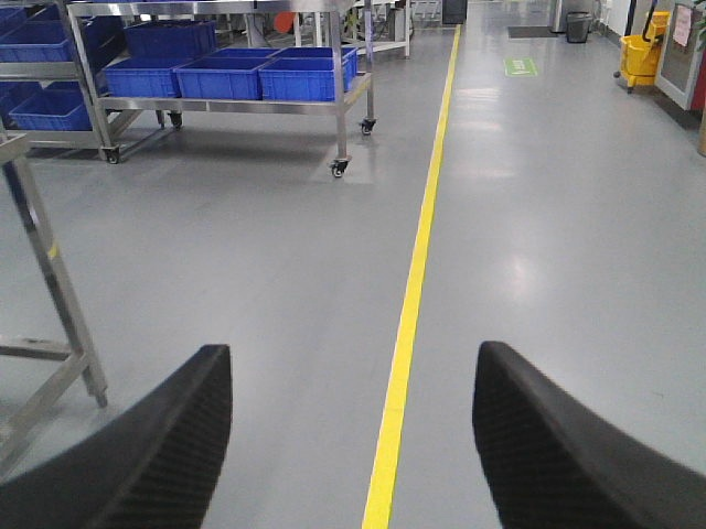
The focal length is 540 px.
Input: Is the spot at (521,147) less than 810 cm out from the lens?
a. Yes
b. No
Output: a
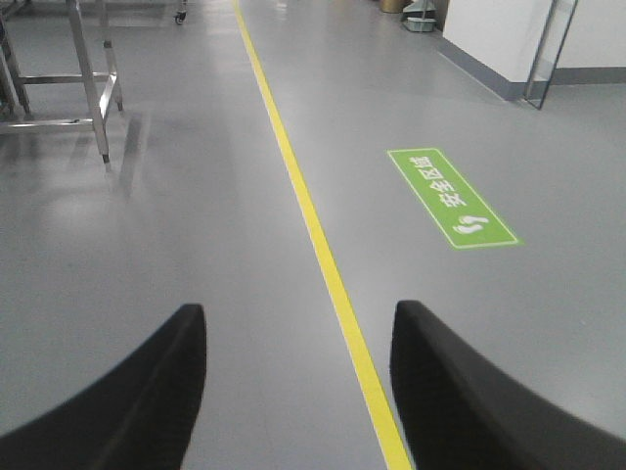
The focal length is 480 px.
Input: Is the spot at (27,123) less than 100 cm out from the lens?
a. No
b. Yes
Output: a
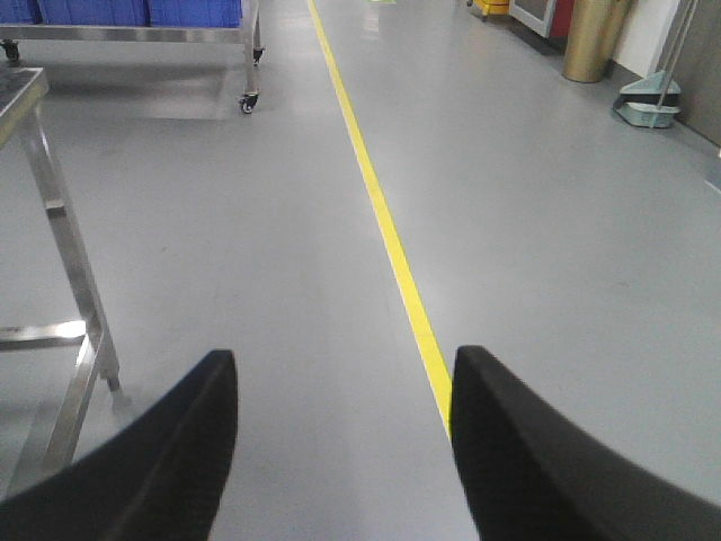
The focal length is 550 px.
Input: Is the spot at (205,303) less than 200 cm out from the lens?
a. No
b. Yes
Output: b
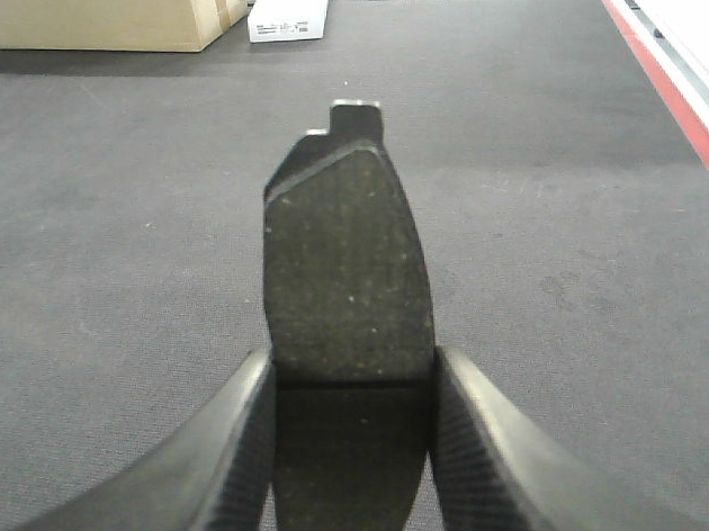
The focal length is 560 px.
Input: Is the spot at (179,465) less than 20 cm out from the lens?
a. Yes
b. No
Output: a
